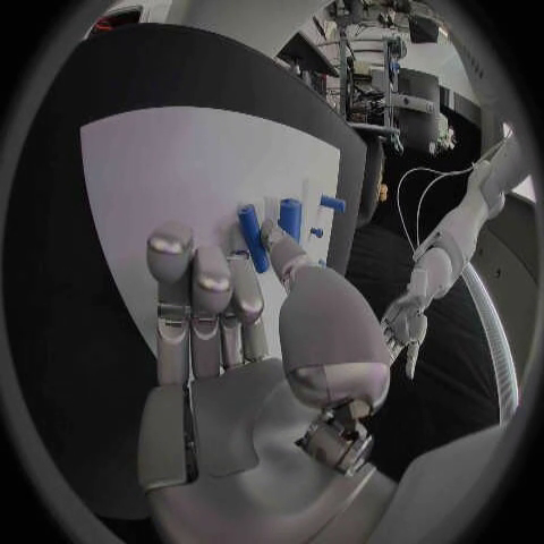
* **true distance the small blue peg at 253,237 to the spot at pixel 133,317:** 12 cm
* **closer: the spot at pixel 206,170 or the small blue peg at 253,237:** The spot at pixel 206,170
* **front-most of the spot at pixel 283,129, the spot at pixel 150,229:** The spot at pixel 150,229
